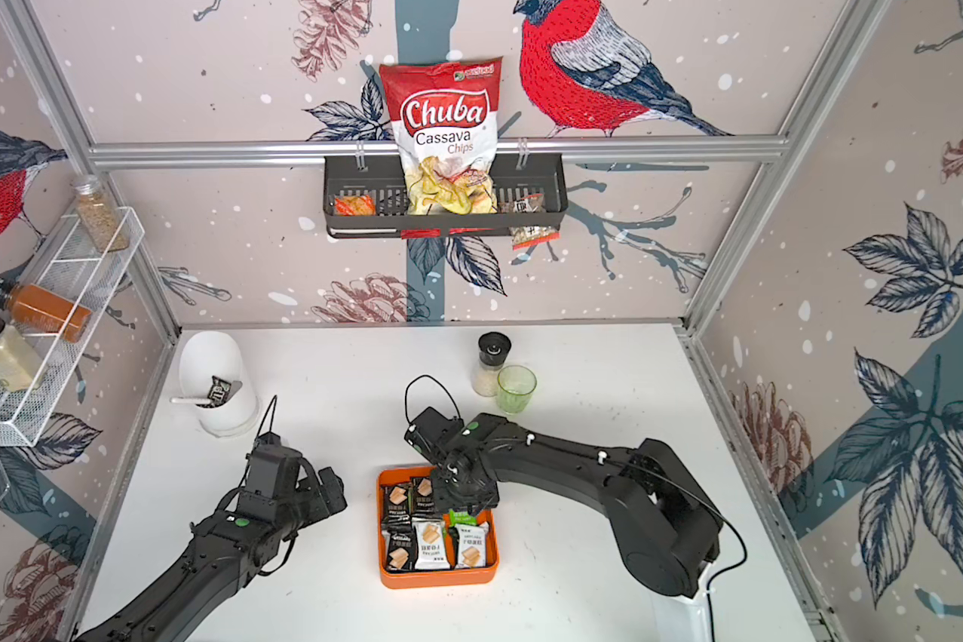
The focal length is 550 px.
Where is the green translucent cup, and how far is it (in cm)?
(516, 385), 107.3 cm
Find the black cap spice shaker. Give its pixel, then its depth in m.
(495, 348), 1.031 m
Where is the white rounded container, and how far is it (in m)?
(213, 374), 1.059 m
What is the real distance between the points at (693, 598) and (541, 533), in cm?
39.4
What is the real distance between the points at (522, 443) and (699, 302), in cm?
79.6
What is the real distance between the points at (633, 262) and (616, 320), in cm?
14.7
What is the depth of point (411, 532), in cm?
88.1
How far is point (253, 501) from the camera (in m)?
0.67
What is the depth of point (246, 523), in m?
0.63
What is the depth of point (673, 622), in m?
0.58
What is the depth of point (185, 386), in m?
0.98
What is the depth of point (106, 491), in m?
1.03
